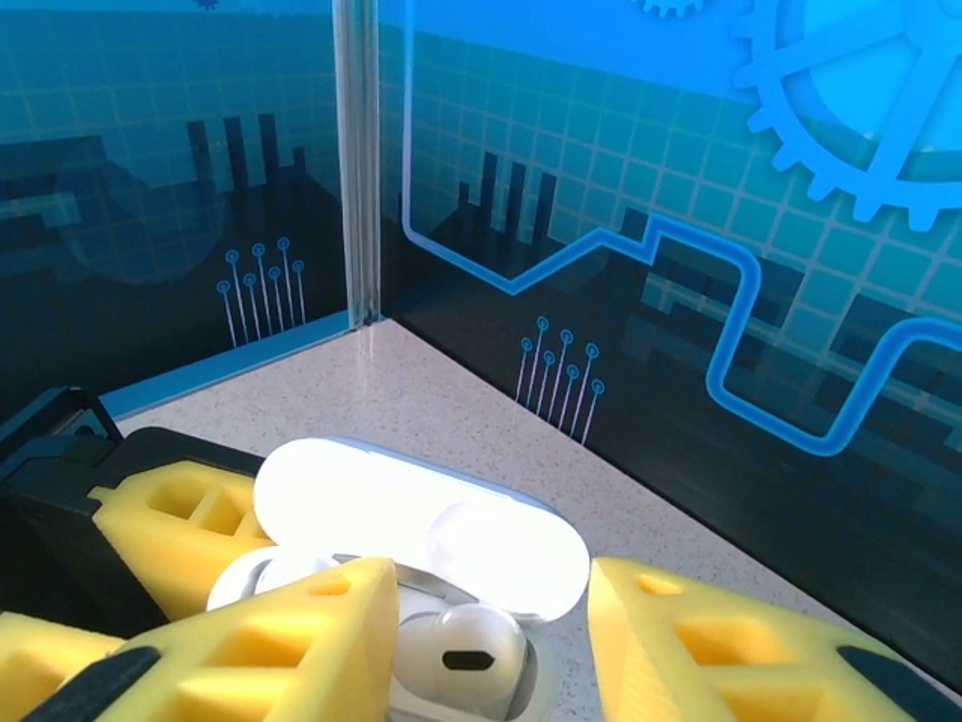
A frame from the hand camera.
For the fingers to line up with the earbud at (459, 658), the hand should shift 0.2 in left.
To point right at the earbud at (459, 658), the image-frame shift for the gripper is down.
